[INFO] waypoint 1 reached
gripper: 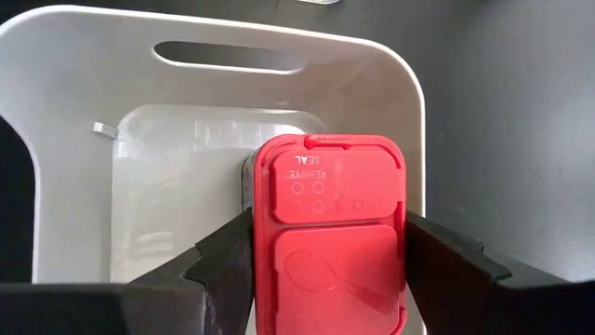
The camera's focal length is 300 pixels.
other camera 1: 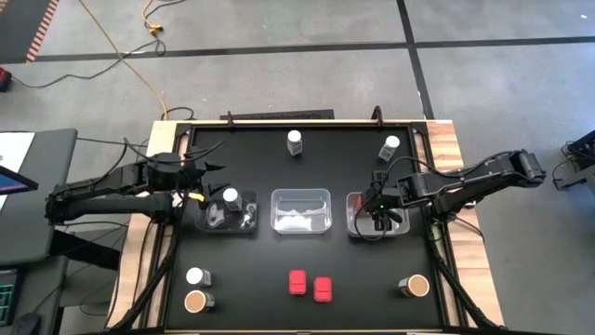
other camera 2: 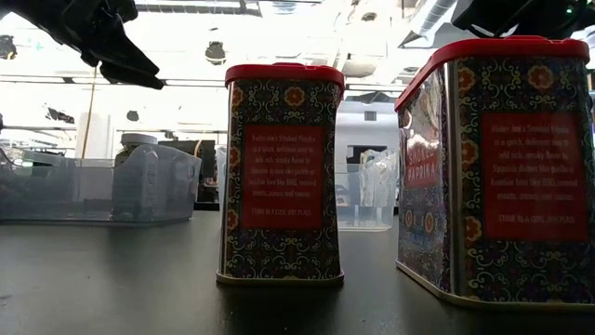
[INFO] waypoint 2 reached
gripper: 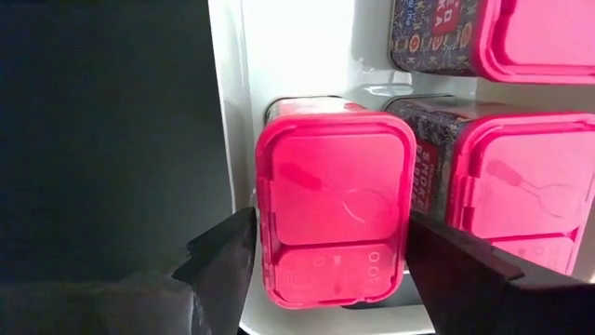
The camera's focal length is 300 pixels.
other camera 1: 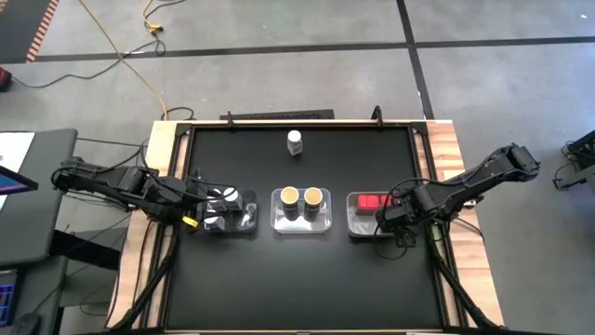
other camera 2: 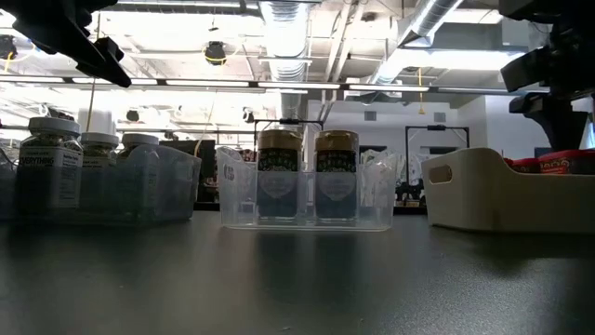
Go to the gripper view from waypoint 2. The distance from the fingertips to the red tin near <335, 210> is 2.2 centimetres.
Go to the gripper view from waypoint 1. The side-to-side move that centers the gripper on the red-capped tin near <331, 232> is 0.3 centimetres to the left.
